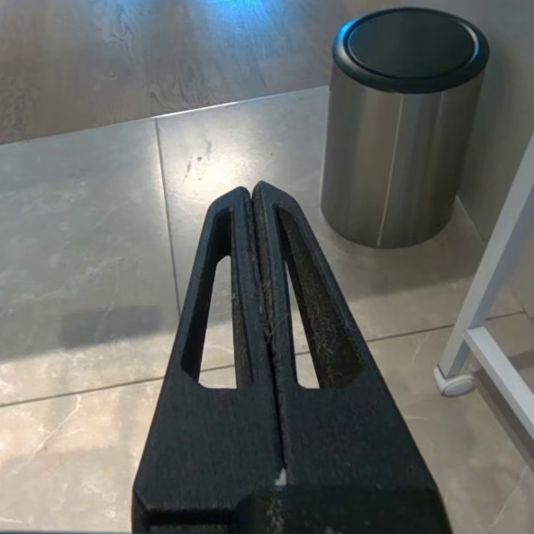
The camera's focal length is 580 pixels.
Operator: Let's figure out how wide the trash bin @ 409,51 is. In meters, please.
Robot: 0.197 m
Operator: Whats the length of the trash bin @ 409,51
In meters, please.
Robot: 0.361 m
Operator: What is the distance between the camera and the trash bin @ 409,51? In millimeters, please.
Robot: 773 mm
